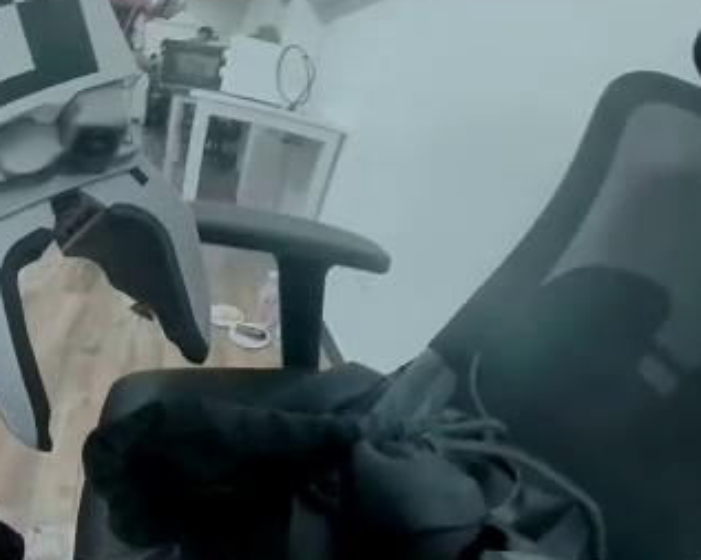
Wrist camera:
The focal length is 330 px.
- As seen in the photo, which lies farther from the camera: the point at x=582, y=448 or the point at x=443, y=184? Tell me briefly.
- I think the point at x=443, y=184.
- Which one is more in the foreground, the point at x=164, y=198 or the point at x=142, y=324? Tell me briefly.
- The nearer one is the point at x=164, y=198.
- Does the gap between the lens and the point at x=138, y=335 exceed 0.5 meters? Return a boolean.
- True
- How far is the point at x=93, y=202 from me, looking through this camera? [m] Tell me briefly.
- 0.138 meters, roughly.
- Camera distance of the point at x=36, y=381? [m] Tell me briefly.
- It's about 0.097 meters away.
